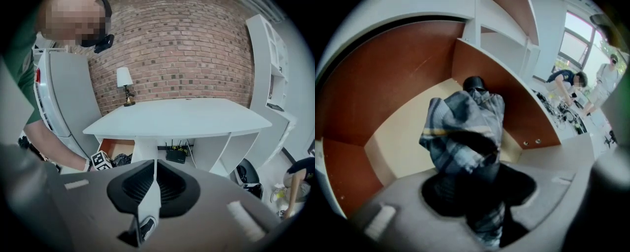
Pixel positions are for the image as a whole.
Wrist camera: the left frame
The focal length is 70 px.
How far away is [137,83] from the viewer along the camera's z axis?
2.422 feet

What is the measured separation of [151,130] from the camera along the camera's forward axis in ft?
0.99

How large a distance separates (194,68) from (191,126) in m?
0.69

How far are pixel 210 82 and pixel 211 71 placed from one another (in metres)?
0.12

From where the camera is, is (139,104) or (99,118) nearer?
(139,104)

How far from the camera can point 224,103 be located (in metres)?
0.51

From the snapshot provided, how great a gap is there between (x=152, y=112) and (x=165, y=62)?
546 mm

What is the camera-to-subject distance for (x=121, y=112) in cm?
57.9

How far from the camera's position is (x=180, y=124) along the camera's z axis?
1.037 feet

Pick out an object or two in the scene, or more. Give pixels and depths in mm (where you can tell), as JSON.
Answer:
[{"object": "small lamp", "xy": [125, 85], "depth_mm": 616}, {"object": "brick wall", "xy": [187, 49]}]

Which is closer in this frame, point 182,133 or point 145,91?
point 182,133

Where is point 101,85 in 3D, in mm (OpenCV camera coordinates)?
(-713, -478, 777)

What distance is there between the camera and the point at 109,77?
0.73 meters

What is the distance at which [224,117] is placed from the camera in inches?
11.97

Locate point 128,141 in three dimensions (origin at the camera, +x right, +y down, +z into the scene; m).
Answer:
(-0.207, 0.145, 0.531)

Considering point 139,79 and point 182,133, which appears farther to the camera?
point 139,79

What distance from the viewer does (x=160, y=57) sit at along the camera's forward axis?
0.59 metres

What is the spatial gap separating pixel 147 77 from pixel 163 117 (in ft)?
1.83
